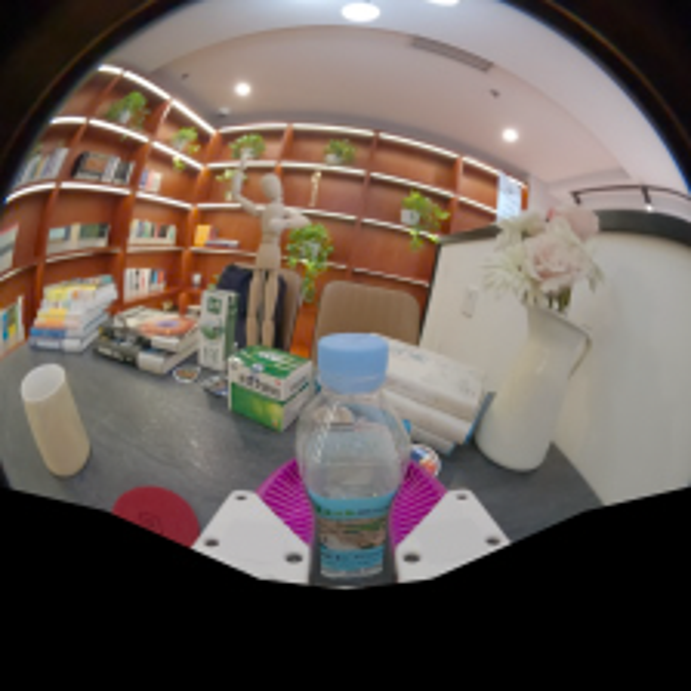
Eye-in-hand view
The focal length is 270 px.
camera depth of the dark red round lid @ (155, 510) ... 0.148 m.
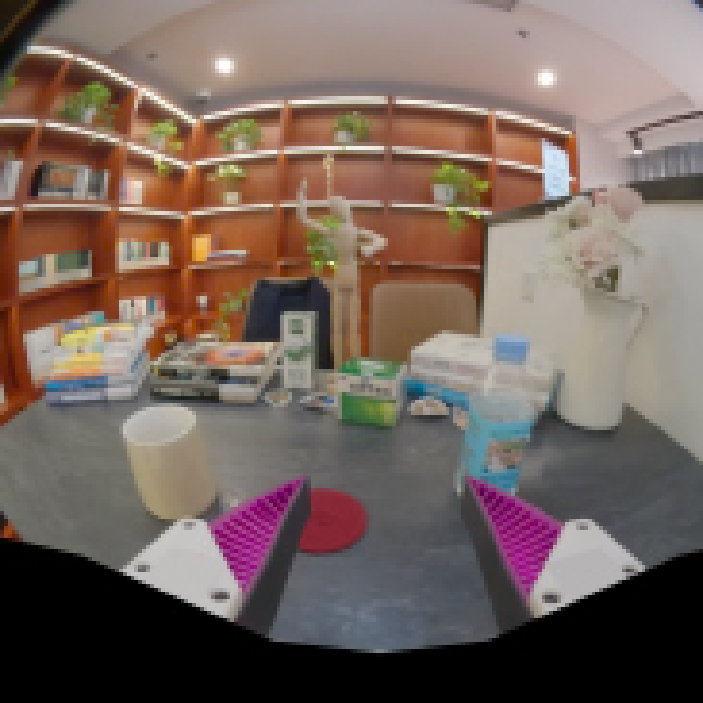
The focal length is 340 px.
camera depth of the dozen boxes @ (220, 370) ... 0.556 m.
